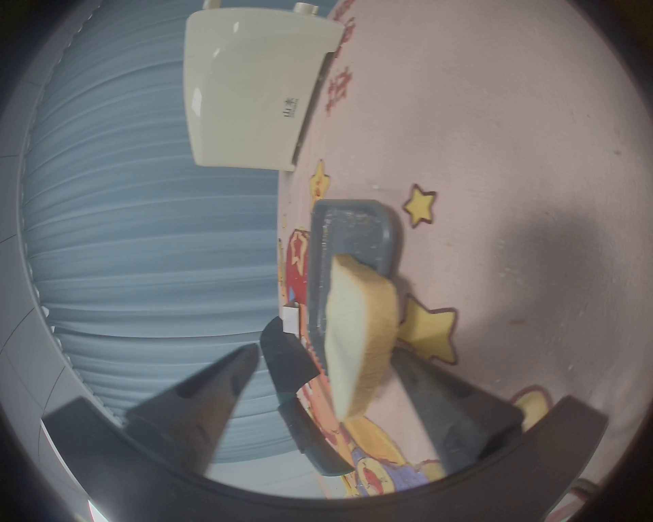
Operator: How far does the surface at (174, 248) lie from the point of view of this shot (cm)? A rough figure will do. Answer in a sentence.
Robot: In this image, the depth of the surface at (174, 248) is roughly 73cm.
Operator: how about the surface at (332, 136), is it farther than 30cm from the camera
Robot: No.
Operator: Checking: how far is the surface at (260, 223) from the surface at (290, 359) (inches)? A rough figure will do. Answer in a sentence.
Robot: The surface at (260, 223) and the surface at (290, 359) are 31in apart.
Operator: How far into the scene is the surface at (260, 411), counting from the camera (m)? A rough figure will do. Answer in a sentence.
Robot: The surface at (260, 411) lies at roughly 1.38m from the camera.
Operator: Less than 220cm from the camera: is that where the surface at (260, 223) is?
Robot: Yes.
